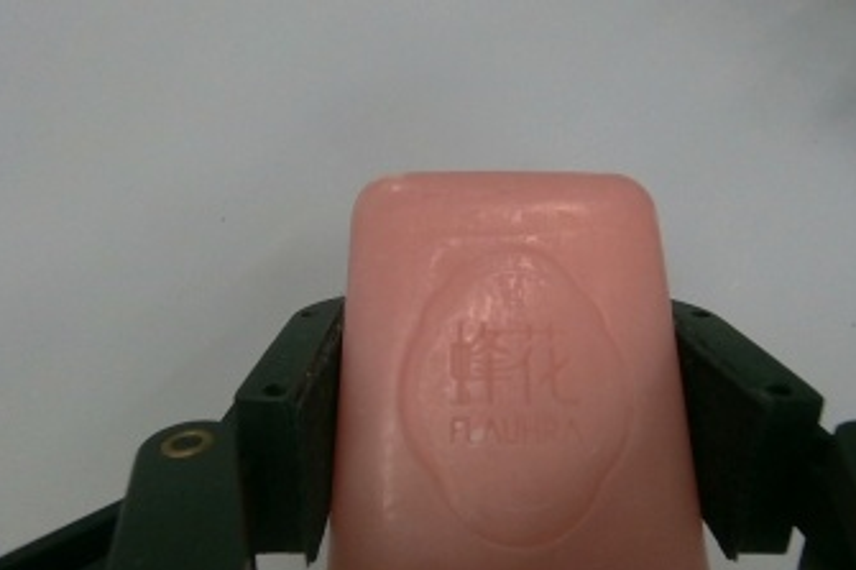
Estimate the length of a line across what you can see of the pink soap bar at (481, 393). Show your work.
True size ≈ 5.0 cm
Edges: (341, 393), (680, 393)
Size in pixels = 680 - 341 = 339 px
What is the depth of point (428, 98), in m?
0.17
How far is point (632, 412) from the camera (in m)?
0.08
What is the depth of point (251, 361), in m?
0.14
